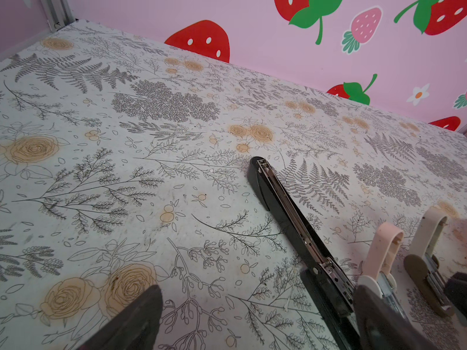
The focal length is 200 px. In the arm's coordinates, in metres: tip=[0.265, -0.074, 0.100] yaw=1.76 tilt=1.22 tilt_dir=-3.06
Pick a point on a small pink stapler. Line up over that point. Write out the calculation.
Small pink stapler: at (384, 245)
Going straight down, the gripper lands at: (227, 329)
Error right in the picture ≈ 0.131 m
Error up in the picture ≈ 0.055 m
Picture right, in the arm's axes = (cos(yaw), sin(yaw)) = (cos(1.76), sin(1.76)) = (-0.188, 0.982)
Picture up, in the arm's axes = (-sin(yaw), cos(yaw)) = (-0.982, -0.188)
Move = error right * picture right + error up * picture up = 0.131 * (-0.188, 0.982) + 0.055 * (-0.982, -0.188) = (-0.079, 0.118) m
Target = tip + move = (0.265, -0.074) + (-0.079, 0.118) = (0.186, 0.044) m
Length of the move = sqrt((-0.079)^2 + 0.118^2) = 0.142 m
Lined up already (within 0.02 m)? 0.142 >= 0.02, so no
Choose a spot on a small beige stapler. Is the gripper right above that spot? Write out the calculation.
Small beige stapler: at (426, 230)
Going straight down, the gripper lands at: (227, 329)
Error right in the picture ≈ 0.215 m
Error up in the picture ≈ 0.086 m
Picture right, in the arm's axes = (cos(yaw), sin(yaw)) = (cos(1.76), sin(1.76)) = (-0.188, 0.982)
Picture up, in the arm's axes = (-sin(yaw), cos(yaw)) = (-0.982, -0.188)
Move = error right * picture right + error up * picture up = 0.215 * (-0.188, 0.982) + 0.086 * (-0.982, -0.188) = (-0.125, 0.195) m
Target = tip + move = (0.265, -0.074) + (-0.125, 0.195) = (0.140, 0.121) m
Length of the move = sqrt((-0.125)^2 + 0.195^2) = 0.232 m
Lined up (within 0.02 m)? 0.232 >= 0.02, so no
